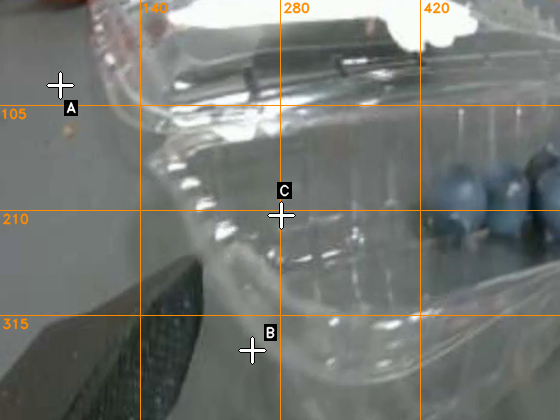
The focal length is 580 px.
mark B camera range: 15cm
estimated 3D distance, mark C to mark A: 9cm
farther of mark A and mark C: Mark A
